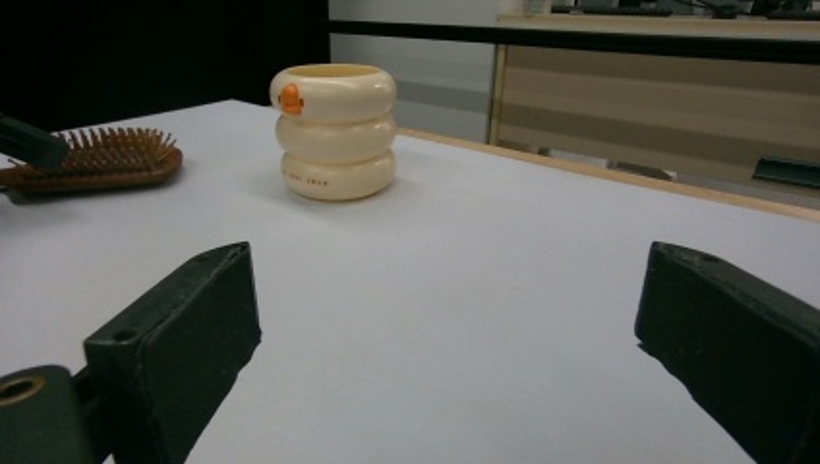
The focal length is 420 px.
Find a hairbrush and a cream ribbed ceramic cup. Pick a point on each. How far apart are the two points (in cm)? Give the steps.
Hairbrush: pixel (118, 159), depth ≈ 37.5 cm
Cream ribbed ceramic cup: pixel (333, 99), depth ≈ 31.1 cm
Gap across the image ≈ 20.8 cm
Depth gap = 37.5 − 31.1 = 6.4 cm
Straight-line distance = √(gap across the image² + depth gap²) = √(20.8² + 6.4²) = 21.8 cm
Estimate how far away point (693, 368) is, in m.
0.077
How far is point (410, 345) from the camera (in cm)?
20.8
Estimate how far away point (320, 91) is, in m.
0.309
